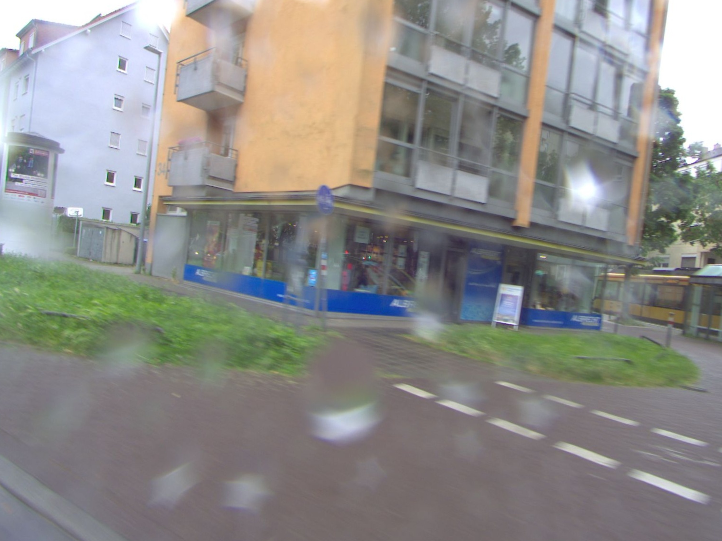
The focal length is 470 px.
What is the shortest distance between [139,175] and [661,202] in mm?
36214

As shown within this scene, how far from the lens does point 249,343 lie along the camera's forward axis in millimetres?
6484

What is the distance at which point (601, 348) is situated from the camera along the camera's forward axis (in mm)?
10841

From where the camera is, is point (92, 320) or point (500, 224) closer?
point (92, 320)

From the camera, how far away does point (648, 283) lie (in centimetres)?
2633

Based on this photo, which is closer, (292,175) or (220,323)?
(220,323)

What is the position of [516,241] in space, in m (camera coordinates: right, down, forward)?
(4.36, -0.78, 12.87)

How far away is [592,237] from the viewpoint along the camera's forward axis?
14.6 metres

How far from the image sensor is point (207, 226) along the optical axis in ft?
56.6

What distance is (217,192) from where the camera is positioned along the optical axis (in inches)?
592

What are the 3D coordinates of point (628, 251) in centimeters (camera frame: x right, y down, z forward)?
(899, -63, 1515)

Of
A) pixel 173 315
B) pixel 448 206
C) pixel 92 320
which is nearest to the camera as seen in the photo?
pixel 92 320

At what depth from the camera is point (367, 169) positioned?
430 inches

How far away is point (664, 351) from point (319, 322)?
891 cm

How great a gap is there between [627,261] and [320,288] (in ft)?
33.9

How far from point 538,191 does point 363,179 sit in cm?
570

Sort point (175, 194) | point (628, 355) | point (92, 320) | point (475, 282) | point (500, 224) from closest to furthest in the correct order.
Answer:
point (92, 320) → point (628, 355) → point (500, 224) → point (475, 282) → point (175, 194)

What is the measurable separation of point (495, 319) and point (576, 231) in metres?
3.59

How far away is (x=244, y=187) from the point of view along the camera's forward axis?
15.0m

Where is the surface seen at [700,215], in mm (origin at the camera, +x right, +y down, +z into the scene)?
(24990, -3887, 32907)

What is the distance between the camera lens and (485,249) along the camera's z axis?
47.1 ft

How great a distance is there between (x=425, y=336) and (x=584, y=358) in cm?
333
